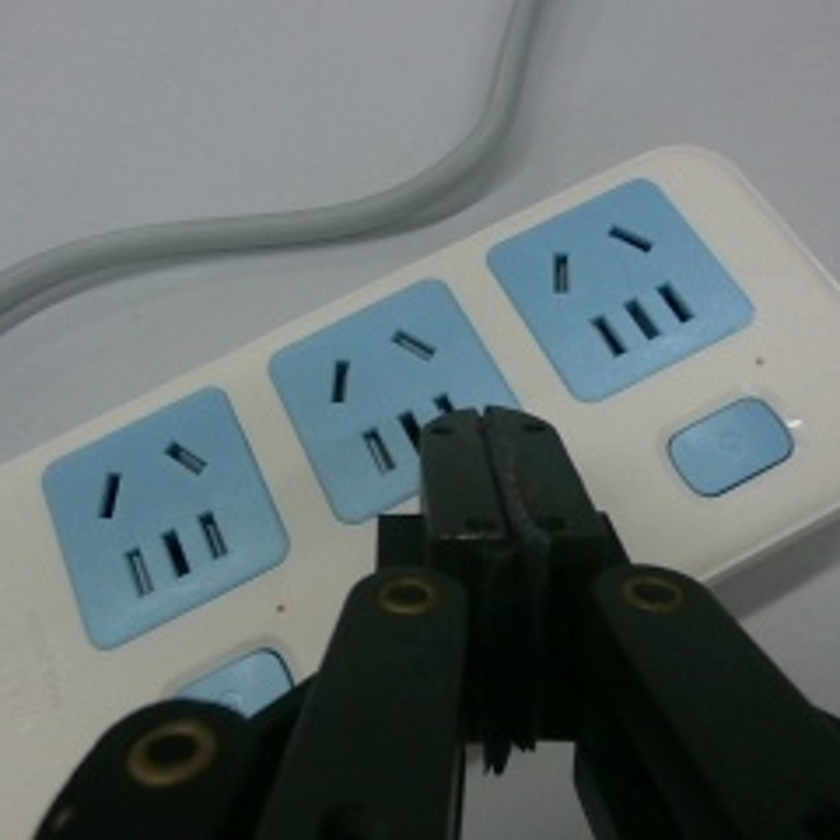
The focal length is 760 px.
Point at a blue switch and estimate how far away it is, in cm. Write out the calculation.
Pixel: (729, 442)
Edges: (681, 471), (781, 421)
Span in the image = sqrt((781 - 681)^2 + (471 - 421)^2) = 112 px
Actual span: about 1.8 cm
Distance = focal length * actual span / span in the image = 760 * 1.8 / 112 = 12.2 cm
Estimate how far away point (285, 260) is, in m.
0.176
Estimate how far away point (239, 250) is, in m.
0.177
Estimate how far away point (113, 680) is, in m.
0.113
